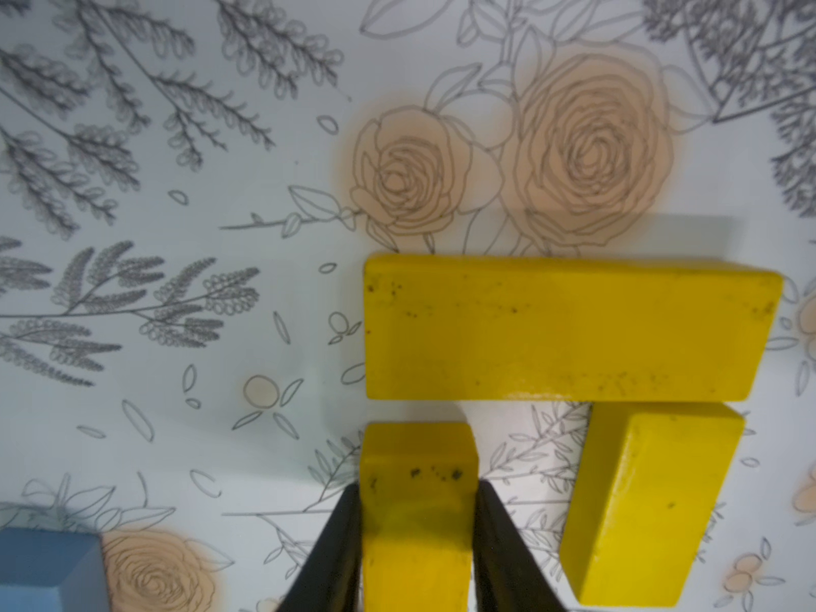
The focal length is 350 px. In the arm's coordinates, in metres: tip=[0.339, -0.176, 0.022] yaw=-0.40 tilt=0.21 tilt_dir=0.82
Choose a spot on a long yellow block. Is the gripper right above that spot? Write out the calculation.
Long yellow block: at (564, 328)
Where the gripper would land: (412, 499)
Error right in the picture ≈ 0.033 m
Error up in the picture ≈ 0.049 m
Picture right, in the arm's axes = (cos(yaw), sin(yaw)) = (cos(-0.40), sin(-0.40)) = (0.921, -0.389)
Picture up, in the arm's axes = (-sin(yaw), cos(yaw)) = (0.389, 0.921)
Move = error right × picture right + error up × picture up = 0.033 × (0.921, -0.389) + 0.049 × (0.389, 0.921) = (0.049, 0.032) m
Target = tip + move = (0.339, -0.176) + (0.049, 0.032) = (0.388, -0.144) m
Length of the move = √(0.049² + 0.032²) = 0.059 m
Lined up (within 0.02 m)? 0.059 ≥ 0.02, so no
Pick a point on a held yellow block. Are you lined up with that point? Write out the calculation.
Held yellow block: at (416, 455)
Where the gripper would land: (412, 499)
Error right in the picture ≈ 0.000 m
Error up in the picture ≈ 0.017 m
Picture right, in the arm's axes = (cos(yaw), sin(yaw)) = (cos(-0.40), sin(-0.40)) = (0.921, -0.389)
Picture up, in the arm's axes = (-sin(yaw), cos(yaw)) = (0.389, 0.921)
Move = error right × picture right + error up × picture up = 0.000 × (0.921, -0.389) + 0.017 × (0.389, 0.921) = (0.007, 0.016) m
Target = tip + move = (0.339, -0.176) + (0.007, 0.016) = (0.346, -0.160) m
Length of the move = √(0.007² + 0.016²) = 0.017 m
Lined up (within 0.02 m)? 0.017 < 0.02, so yes
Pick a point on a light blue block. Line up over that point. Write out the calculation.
Light blue block: at (24, 569)
Where the gripper would land: (412, 499)
Error right in the picture ≈ -0.105 m
Error up in the picture ≈ -0.015 m
Picture right, in the arm's axes = (cos(yaw), sin(yaw)) = (cos(-0.40), sin(-0.40)) = (0.921, -0.389)
Picture up, in the arm's axes = (-sin(yaw), cos(yaw)) = (0.389, 0.921)
Move = error right × picture right + error up × picture up = -0.105 × (0.921, -0.389) + (-0.015) × (0.389, 0.921) = (-0.103, 0.027) m
Target = tip + move = (0.339, -0.176) + (-0.103, 0.027) = (0.236, -0.149) m
Length of the move = √((-0.103)² + 0.027²) = 0.106 m
Already lined up (within 0.02 m)? 0.106 ≥ 0.02, so no
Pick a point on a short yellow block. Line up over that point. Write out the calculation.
Short yellow block: at (649, 508)
Where the gripper would land: (412, 499)
Error right in the picture ≈ 0.061 m
Error up in the picture ≈ 0.001 m
Picture right, in the arm's axes = (cos(yaw), sin(yaw)) = (cos(-0.40), sin(-0.40)) = (0.921, -0.389)
Picture up, in the arm's axes = (-sin(yaw), cos(yaw)) = (0.389, 0.921)
Move = error right × picture right + error up × picture up = 0.061 × (0.921, -0.389) + 0.001 × (0.389, 0.921) = (0.057, -0.023) m
Target = tip + move = (0.339, -0.176) + (0.057, -0.023) = (0.396, -0.199) m
Length of the move = √(0.057² + (-0.023)²) = 0.061 m
Already lined up (within 0.02 m)? 0.061 ≥ 0.02, so no
